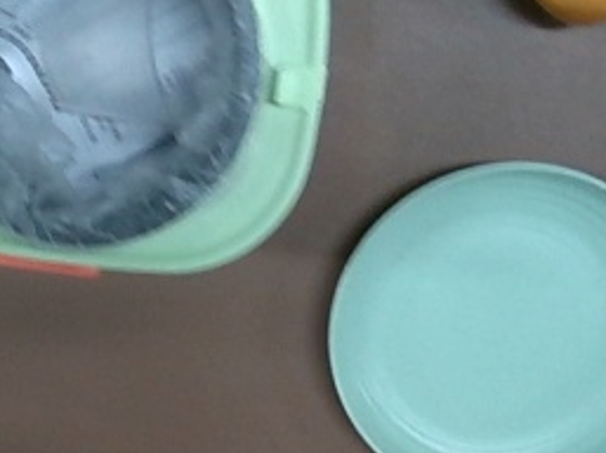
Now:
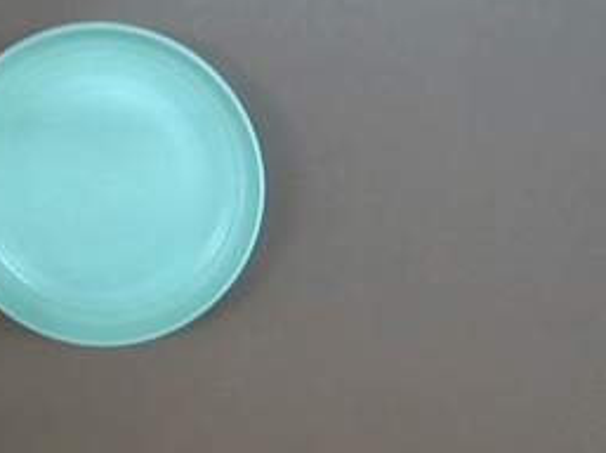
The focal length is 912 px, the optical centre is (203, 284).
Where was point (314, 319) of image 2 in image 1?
out of view
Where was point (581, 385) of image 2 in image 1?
out of view
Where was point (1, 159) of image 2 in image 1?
[395, 296]
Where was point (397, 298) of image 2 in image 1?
out of view
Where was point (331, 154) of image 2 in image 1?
out of view
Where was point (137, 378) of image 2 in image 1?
out of view
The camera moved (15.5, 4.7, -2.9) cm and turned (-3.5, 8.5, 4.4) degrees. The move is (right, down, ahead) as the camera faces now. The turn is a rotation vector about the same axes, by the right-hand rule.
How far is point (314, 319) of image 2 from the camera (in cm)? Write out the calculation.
Match in image 1: out of view, so can't triangulate
Depth by eye ≈ 60.1 cm
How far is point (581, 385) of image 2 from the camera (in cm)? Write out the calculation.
Match in image 1: out of view, so can't triangulate
Depth by eye ≈ 61.9 cm
